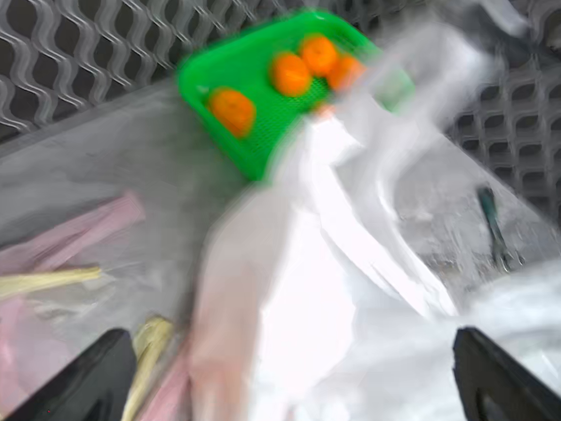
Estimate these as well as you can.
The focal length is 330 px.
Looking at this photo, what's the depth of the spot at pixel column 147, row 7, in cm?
About 50.5 cm

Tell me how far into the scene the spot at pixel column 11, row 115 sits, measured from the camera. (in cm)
About 49.0 cm

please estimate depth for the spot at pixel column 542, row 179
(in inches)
About 25.3 in

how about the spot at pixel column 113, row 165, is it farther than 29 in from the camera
No

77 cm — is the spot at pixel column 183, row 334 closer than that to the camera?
Yes

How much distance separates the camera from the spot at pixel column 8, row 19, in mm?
About 399 mm

